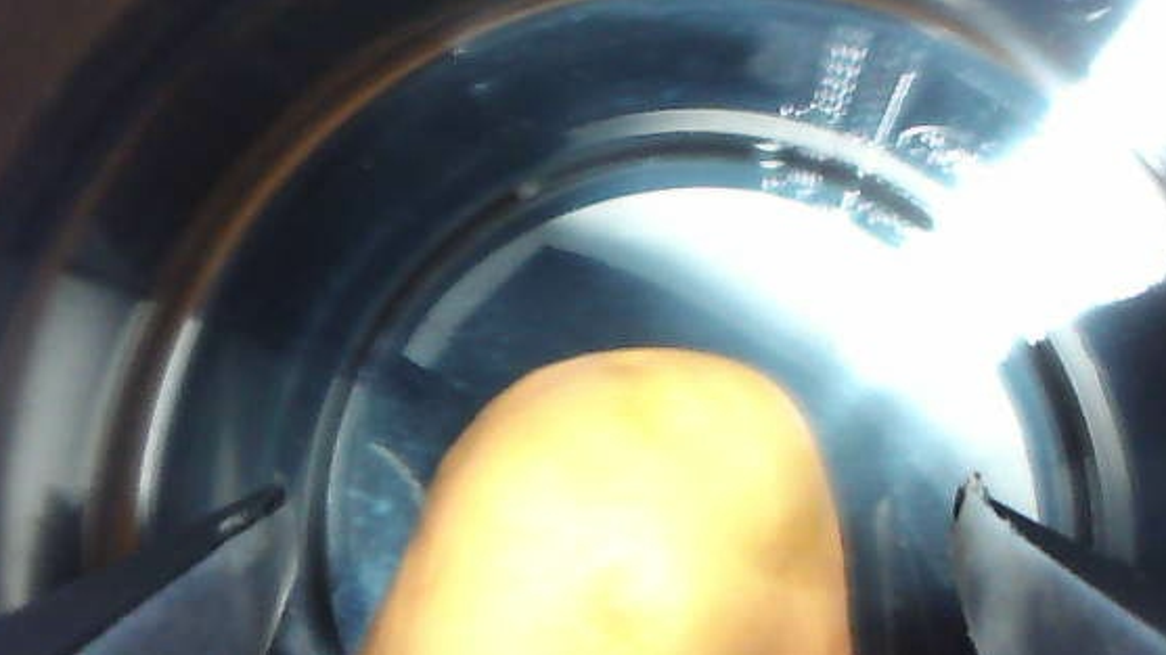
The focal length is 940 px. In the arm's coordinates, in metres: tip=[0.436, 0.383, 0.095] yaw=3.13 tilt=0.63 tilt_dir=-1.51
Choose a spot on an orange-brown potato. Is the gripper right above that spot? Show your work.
Orange-brown potato: at (610, 605)
Going straight down, the gripper lands at: (625, 512)
Gap right in the picture: about 0.000 m
Gap up in the picture: about -0.012 m
Picture right, in the arm's axes = (cos(yaw), sin(yaw)) = (cos(3.13), sin(3.13)) = (-1.000, 0.012)
Picture up, in the arm's axes = (-sin(yaw), cos(yaw)) = (-0.012, -1.000)
Move = gap right * picture right + gap up * picture up = 0.000 * (-1.000, 0.012) + (-0.012) * (-0.012, -1.000) = (0.000, 0.012) m
Target = tip + move = (0.436, 0.383) + (0.000, 0.012) = (0.436, 0.395) m
Length of the move = sqrt(0.000^2 + 0.012^2) = 0.012 m
Lined up (within 0.02 m)? 0.012 < 0.02, so yes
